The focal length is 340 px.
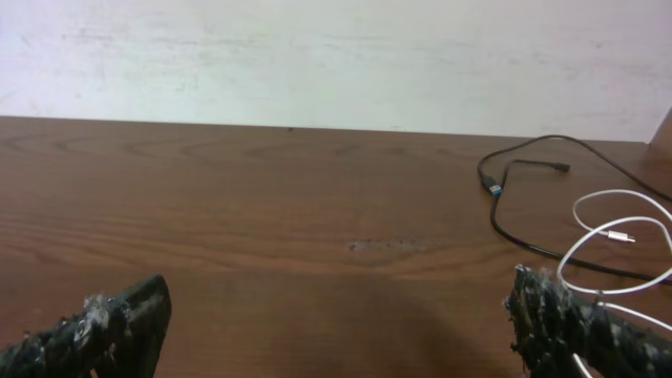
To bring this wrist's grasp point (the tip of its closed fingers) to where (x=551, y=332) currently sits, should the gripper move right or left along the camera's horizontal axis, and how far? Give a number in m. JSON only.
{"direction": "right", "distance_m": 0.050}

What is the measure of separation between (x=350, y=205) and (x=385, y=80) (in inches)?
10.24

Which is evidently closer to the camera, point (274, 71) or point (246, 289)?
point (246, 289)

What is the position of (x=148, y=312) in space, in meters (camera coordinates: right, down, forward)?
(-0.045, 0.031, 0.083)

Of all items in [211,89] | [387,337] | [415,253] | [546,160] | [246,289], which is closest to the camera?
[387,337]

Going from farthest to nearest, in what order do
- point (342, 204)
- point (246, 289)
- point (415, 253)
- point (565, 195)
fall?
point (565, 195) → point (342, 204) → point (415, 253) → point (246, 289)

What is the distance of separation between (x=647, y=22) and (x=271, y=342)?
690mm

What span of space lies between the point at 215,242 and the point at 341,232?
0.13 metres

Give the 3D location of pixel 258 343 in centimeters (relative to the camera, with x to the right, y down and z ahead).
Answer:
(-5.7, 12.0, 26.1)

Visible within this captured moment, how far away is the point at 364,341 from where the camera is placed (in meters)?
0.26

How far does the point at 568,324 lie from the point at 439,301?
0.791 feet

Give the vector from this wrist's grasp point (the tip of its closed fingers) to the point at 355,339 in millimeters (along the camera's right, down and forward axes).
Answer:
(18, 84, 171)

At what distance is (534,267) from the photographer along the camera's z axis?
0.34m

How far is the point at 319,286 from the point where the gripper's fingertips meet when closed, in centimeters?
22.3

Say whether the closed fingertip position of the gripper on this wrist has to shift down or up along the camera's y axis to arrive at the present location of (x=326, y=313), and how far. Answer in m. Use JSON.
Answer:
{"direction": "down", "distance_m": 0.071}

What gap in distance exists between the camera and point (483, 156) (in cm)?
54.1

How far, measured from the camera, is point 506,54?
542mm

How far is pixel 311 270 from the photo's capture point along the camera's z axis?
327mm

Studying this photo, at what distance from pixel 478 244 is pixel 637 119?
0.48m

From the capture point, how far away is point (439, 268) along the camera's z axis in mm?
333

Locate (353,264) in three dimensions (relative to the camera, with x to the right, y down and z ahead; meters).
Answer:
(0.020, 0.075, 0.335)

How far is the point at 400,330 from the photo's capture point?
0.27 meters

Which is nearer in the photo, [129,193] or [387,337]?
[387,337]

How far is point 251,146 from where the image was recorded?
1.793 feet

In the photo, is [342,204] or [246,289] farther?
[342,204]

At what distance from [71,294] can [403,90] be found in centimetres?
51.7

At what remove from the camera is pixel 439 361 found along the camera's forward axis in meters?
0.25
